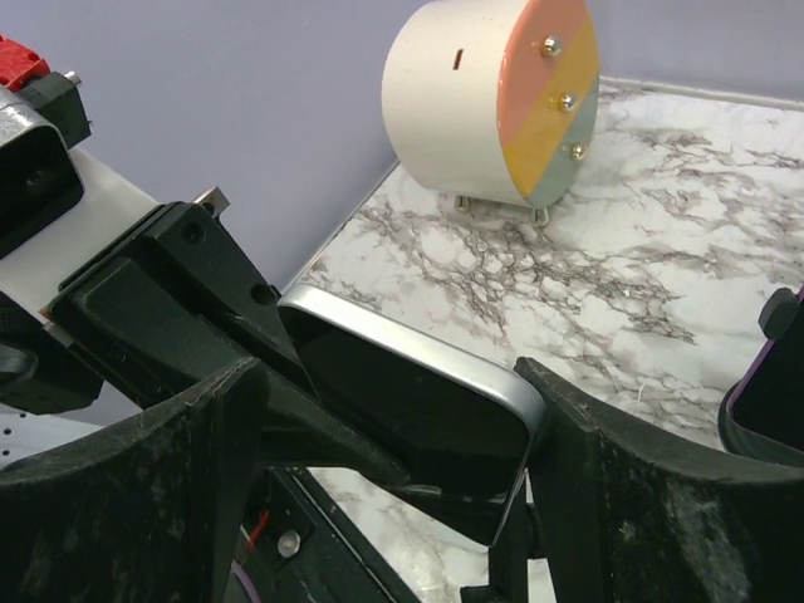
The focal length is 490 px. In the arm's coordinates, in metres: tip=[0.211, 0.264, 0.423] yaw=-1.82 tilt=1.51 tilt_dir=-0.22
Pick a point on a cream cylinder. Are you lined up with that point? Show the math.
Cream cylinder: at (490, 94)
Going straight down, the gripper lands at: (386, 369)
Error right in the image ≈ 0.024 m
Error up in the image ≈ 0.386 m
Image right, in the arm's axes = (cos(yaw), sin(yaw)) = (cos(-1.82), sin(-1.82)) = (-0.247, -0.969)
Image up, in the arm's axes = (-sin(yaw), cos(yaw)) = (0.969, -0.247)
Move = error right · image right + error up · image up = 0.024 · (-0.247, -0.969) + 0.386 · (0.969, -0.247) = (0.368, -0.119) m
Goal = tip + move = (0.211, 0.264) + (0.368, -0.119) = (0.579, 0.145) m
Distance to move = √(0.368² + (-0.119)²) = 0.387 m
Lined up (within 0.02 m)? 0.387 ≥ 0.02, so no
